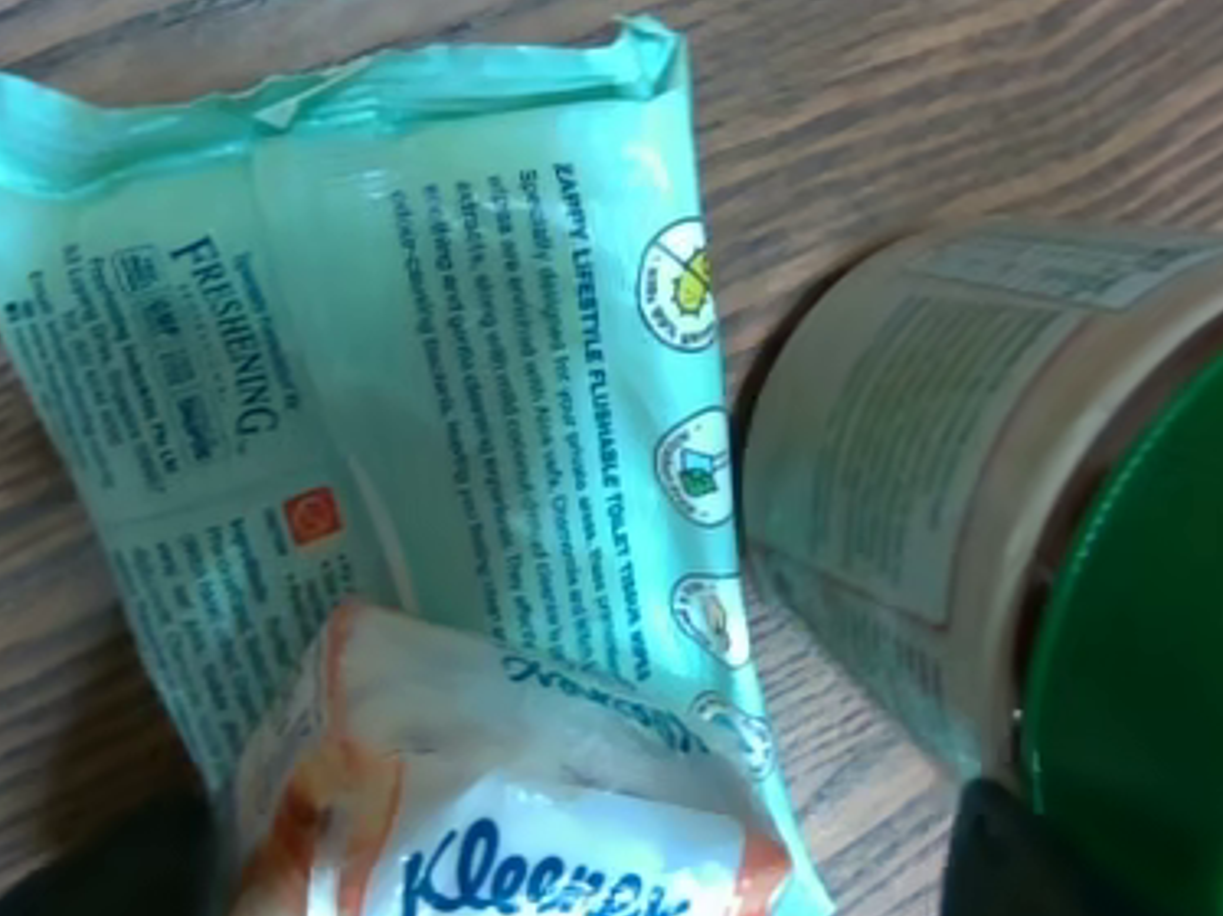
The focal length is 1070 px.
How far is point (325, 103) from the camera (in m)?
0.10
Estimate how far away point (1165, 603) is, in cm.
7.5
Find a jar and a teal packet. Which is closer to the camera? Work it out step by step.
Jar: pixel (1175, 479), depth ≈ 7.7 cm
Teal packet: pixel (341, 276), depth ≈ 9.9 cm
Compare the depths: 7.7 < 9.9
Answer: jar
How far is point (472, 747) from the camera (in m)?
0.10
